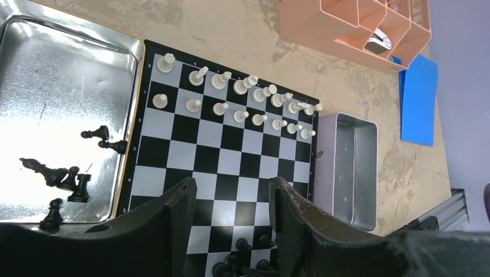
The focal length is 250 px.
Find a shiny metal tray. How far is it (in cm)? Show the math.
Position in the image: (70, 60)
Endpoints: (71, 15), (71, 221)
Span in the image = 221 - 15 = 206 px
Physical span ≈ 20.1 cm
Depth = focal length × physical span / span in the image = 250 × 20.1 / 206 = 24.4 cm
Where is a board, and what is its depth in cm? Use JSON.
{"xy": [196, 144], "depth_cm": 30.1}
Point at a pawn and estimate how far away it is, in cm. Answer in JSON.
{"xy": [101, 133], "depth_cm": 25.9}
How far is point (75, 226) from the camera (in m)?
0.24
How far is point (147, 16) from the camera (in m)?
0.30
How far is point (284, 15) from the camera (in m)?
0.40
